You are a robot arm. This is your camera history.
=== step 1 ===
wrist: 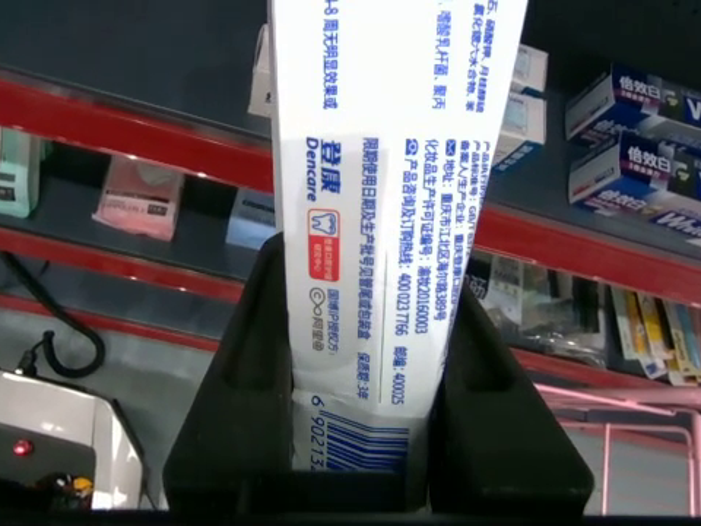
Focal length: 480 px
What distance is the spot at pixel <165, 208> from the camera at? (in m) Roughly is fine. Roughly 0.70m.
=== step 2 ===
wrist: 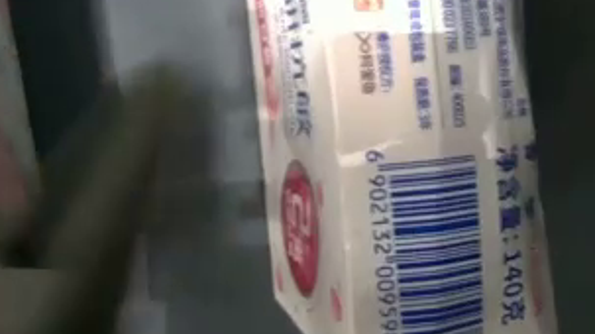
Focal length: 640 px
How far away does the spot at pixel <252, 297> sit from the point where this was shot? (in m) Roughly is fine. Roughly 0.17m.
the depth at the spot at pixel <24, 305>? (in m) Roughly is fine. Roughly 0.08m.
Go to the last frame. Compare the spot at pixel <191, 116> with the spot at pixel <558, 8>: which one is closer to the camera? The spot at pixel <191, 116>.
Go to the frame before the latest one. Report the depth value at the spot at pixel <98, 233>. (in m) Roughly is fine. Roughly 0.70m.
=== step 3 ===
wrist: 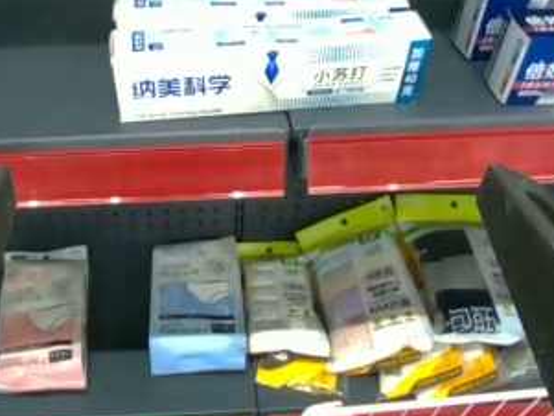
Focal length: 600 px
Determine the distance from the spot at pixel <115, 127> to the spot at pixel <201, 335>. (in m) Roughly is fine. Roughly 0.38m.
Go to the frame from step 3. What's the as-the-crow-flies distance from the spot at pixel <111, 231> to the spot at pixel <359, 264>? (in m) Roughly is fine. Roughly 0.35m.
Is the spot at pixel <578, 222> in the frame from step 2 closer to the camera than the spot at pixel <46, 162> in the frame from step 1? Yes.
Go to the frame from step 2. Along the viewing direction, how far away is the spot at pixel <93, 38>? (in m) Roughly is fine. Roughly 0.16m.
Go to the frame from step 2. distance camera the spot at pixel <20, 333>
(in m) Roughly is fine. Roughly 0.08m.
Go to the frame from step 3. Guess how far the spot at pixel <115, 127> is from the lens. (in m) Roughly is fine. Roughly 0.41m.
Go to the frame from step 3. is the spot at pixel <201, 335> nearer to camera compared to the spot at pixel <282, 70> No.
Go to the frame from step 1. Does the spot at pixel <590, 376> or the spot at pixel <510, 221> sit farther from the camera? The spot at pixel <590, 376>.
